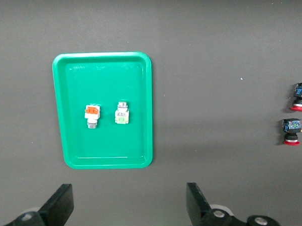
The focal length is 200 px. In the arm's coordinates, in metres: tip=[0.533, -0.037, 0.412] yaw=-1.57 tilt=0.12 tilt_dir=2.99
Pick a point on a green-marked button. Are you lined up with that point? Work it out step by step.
Green-marked button: at (122, 113)
Where the gripper would land: (141, 114)
Gap right in the picture ≈ -0.053 m
Gap up in the picture ≈ 0.008 m
Picture right, in the arm's axes = (cos(yaw), sin(yaw)) = (cos(-1.57), sin(-1.57)) = (0.001, -1.000)
Picture up, in the arm's axes = (-sin(yaw), cos(yaw)) = (1.000, 0.001)
Move = gap right × picture right + gap up × picture up = -0.053 × (0.001, -1.000) + 0.008 × (1.000, 0.001) = (0.008, 0.053) m
Target = tip + move = (0.533, -0.037) + (0.008, 0.053) = (0.541, 0.016) m
Length of the move = √(0.008² + 0.053²) = 0.054 m
Lined up (within 0.02 m)? 0.054 ≥ 0.02, so no
